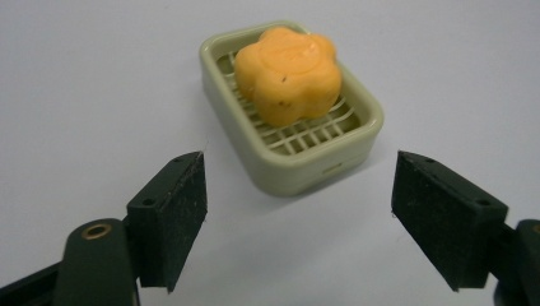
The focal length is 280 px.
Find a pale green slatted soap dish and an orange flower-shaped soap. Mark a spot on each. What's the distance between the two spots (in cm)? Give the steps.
Pale green slatted soap dish: at (299, 170), depth ~ 14.8 cm
Orange flower-shaped soap: at (289, 72), depth ~ 15.0 cm
Offset across the image ~ 5.4 cm
Depth offset = 15.0 - 14.8 = 0.2 cm
Distance = sqrt(offset across the image**2 + depth offset**2) = sqrt(5.4**2 + 0.2**2) = 5.4 cm
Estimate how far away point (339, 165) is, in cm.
16.5
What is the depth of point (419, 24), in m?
0.279
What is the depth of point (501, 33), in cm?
27.7
